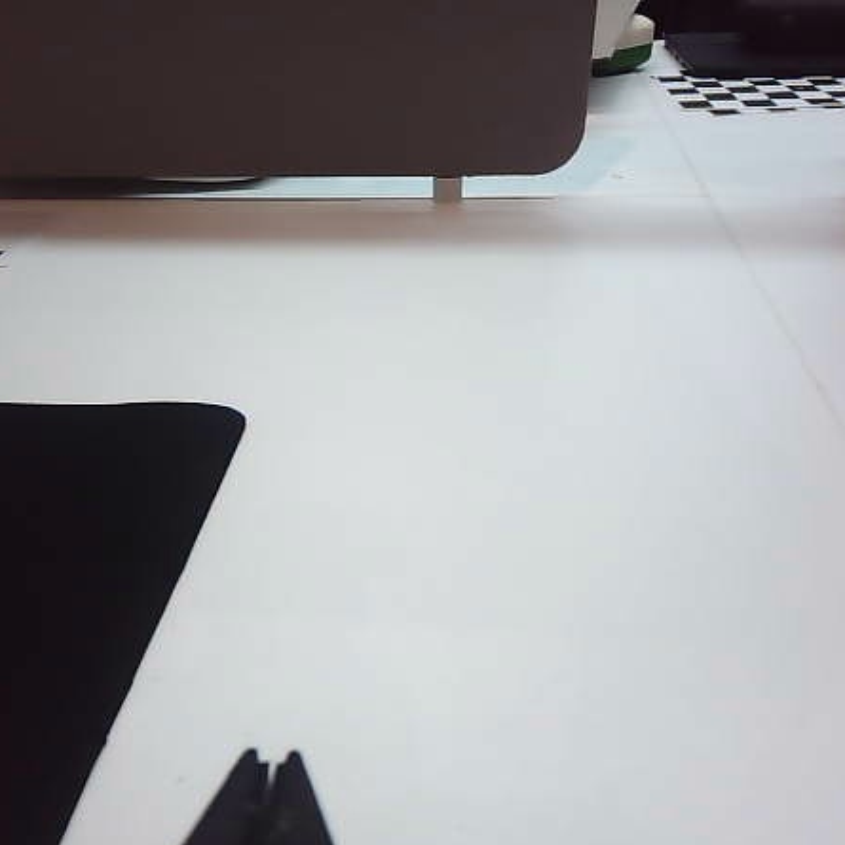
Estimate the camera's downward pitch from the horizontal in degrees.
32°
